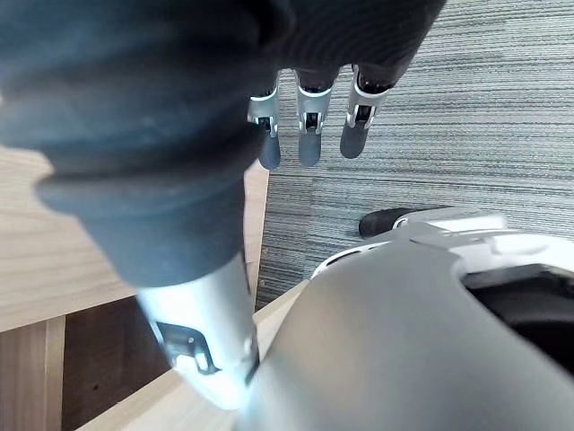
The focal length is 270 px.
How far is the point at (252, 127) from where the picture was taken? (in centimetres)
5.8 cm.
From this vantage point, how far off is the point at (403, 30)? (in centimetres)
6.5 cm.
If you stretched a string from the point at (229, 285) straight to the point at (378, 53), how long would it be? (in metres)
0.071 m.
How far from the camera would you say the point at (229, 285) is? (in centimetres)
6.5 cm.
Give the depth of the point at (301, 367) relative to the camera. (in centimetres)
7.2 cm.
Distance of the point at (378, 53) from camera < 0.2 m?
Yep.
